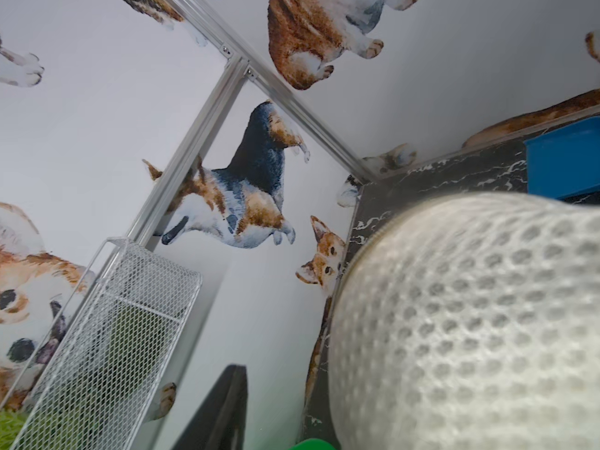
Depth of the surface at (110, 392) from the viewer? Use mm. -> 343 millimetres.
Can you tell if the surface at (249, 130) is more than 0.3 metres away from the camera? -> Yes.
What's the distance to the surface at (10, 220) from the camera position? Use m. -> 0.400 metres.
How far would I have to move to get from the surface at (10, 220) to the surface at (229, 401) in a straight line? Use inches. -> 18.9 inches.
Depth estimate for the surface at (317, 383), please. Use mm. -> 638 millimetres.
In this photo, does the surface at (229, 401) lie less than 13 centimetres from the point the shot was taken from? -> Yes.
